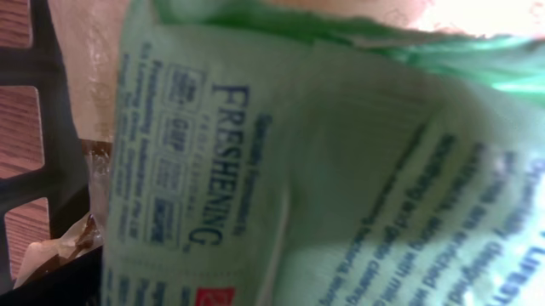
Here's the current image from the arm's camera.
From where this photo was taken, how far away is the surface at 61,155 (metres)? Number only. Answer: 0.09
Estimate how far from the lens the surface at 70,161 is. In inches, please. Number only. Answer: 4
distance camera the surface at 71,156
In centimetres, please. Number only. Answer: 9
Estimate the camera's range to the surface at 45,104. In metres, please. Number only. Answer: 0.09
